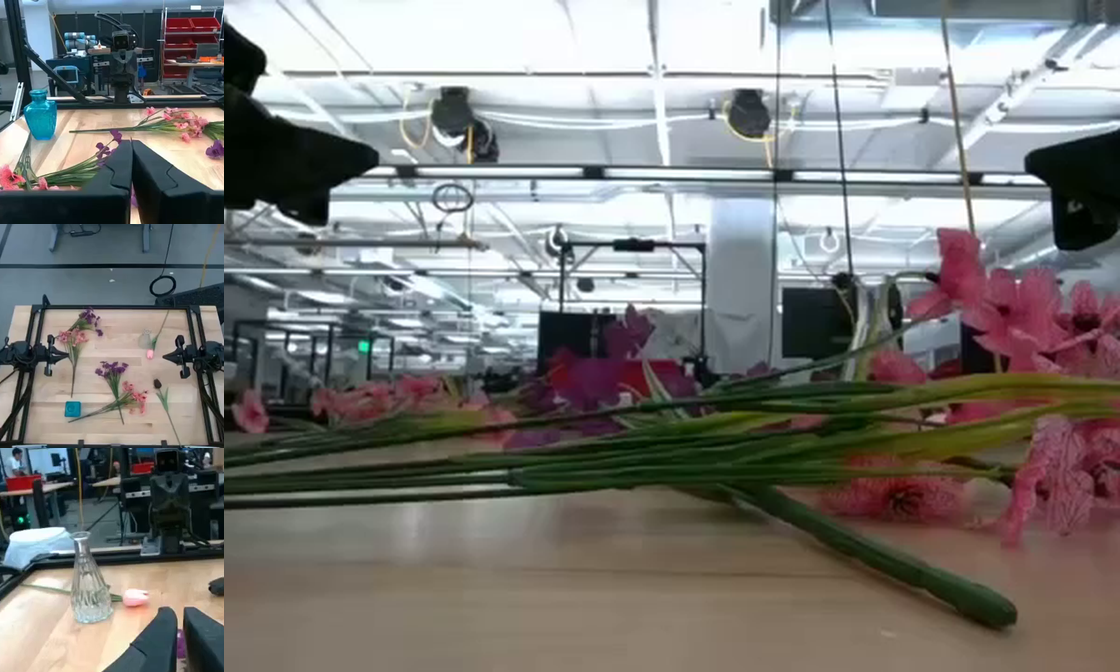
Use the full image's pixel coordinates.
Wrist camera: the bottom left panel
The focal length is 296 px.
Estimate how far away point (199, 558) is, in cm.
75.0
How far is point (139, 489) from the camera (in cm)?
59.0
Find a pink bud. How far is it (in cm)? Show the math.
Location: (136, 597)
Opposite edges: (122, 597), (148, 597)
Size in pixels = 148 - 122 = 26 px
True size ≈ 4.7 cm
Depth = focal length × true size / size in pixels = 296 × 4.7 / 26 = 53.5 cm
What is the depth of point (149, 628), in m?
0.09
